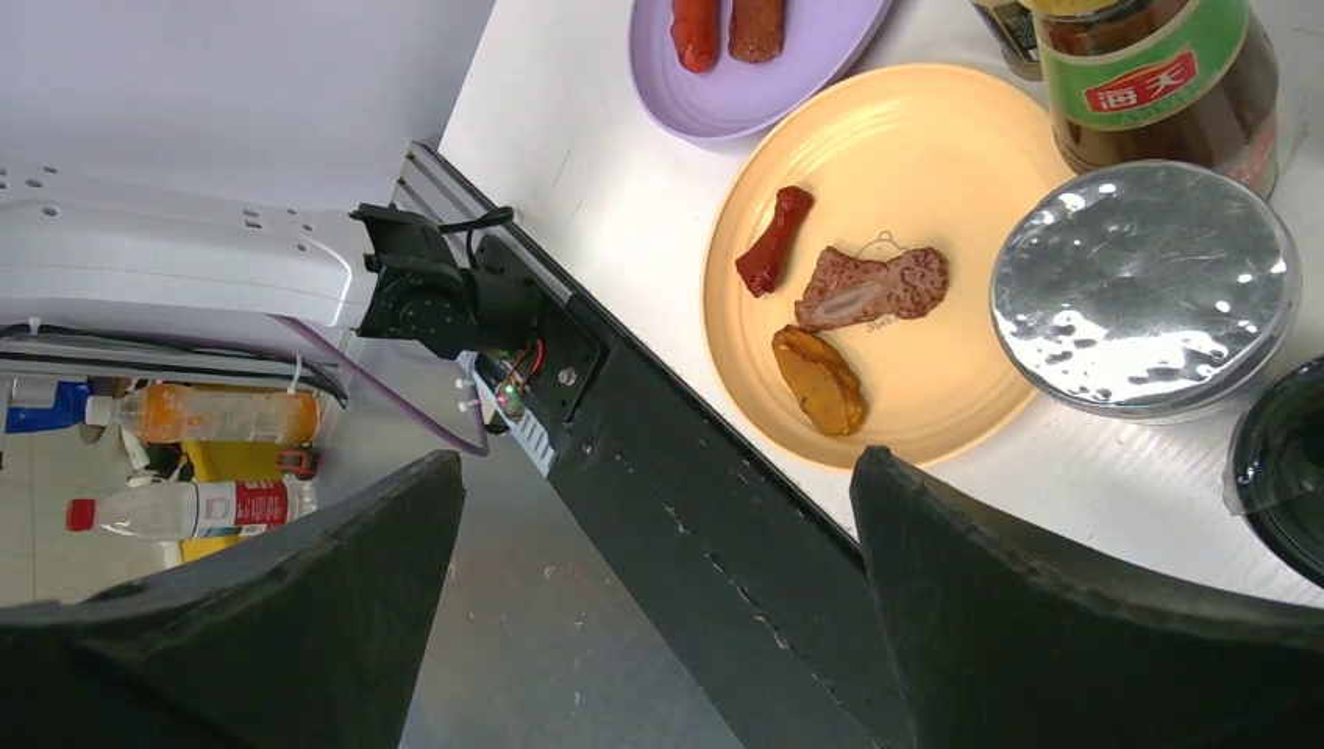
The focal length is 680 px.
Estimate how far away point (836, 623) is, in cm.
35.0
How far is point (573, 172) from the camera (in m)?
0.53
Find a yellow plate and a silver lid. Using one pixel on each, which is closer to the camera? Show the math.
Yellow plate: at (917, 149), depth ≈ 33.3 cm
Silver lid: at (1146, 273), depth ≈ 14.8 cm
Comparison: 14.8 < 33.3
Answer: silver lid
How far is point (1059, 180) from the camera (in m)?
0.29
